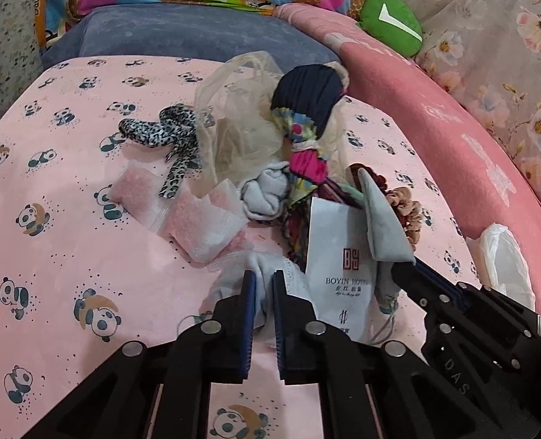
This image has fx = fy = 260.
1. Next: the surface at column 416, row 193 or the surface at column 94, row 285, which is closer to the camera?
The surface at column 94, row 285.
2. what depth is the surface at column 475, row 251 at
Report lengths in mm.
Approximately 317 millimeters.
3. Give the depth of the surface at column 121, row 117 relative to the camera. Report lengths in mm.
Approximately 230 millimeters.
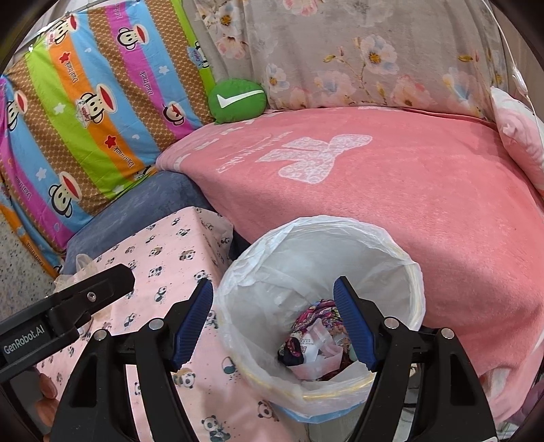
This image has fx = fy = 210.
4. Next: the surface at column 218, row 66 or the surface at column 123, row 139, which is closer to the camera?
The surface at column 123, row 139.
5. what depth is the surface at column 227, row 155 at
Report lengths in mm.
Approximately 604 millimeters.
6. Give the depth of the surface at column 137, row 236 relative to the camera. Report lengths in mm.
Approximately 493 millimeters.
